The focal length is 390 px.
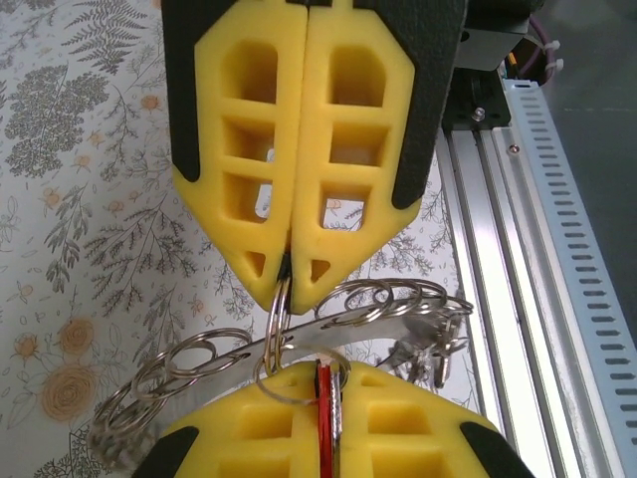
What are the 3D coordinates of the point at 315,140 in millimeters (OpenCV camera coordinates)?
(-1, -19, 73)

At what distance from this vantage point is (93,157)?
15.12 inches

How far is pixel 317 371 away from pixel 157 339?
26.7cm

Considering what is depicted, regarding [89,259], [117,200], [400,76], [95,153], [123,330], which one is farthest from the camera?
[95,153]

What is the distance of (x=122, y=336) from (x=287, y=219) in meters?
0.287

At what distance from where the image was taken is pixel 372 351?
0.993 feet

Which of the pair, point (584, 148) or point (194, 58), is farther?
point (584, 148)

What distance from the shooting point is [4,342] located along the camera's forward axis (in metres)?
0.306

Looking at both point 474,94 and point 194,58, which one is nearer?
point 194,58

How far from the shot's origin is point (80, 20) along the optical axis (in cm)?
47.4

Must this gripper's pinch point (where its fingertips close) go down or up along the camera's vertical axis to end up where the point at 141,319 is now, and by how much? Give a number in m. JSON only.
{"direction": "down", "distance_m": 0.030}

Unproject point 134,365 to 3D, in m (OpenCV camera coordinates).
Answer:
(-0.145, 0.098, 0.298)

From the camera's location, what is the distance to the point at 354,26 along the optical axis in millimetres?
65

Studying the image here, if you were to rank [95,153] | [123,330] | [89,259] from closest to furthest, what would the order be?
[123,330], [89,259], [95,153]

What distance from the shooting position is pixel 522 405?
286mm

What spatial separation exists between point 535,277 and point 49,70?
21.79 inches

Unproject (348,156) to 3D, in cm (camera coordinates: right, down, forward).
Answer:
(0.6, -1.9, 8.8)

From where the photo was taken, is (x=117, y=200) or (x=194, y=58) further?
(x=117, y=200)

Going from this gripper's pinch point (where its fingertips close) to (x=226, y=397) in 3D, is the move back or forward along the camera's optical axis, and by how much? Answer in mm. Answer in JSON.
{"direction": "back", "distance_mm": 21}

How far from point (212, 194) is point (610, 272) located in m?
0.373

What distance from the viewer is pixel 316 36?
6.6cm

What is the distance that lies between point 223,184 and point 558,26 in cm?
55.9

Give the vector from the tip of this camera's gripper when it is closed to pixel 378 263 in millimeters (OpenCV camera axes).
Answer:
(47, -14, 241)

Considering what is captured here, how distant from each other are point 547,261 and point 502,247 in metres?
0.040

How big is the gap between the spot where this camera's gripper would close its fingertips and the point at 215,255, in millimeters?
263

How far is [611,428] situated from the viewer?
27.9cm

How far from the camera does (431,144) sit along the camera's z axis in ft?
0.232
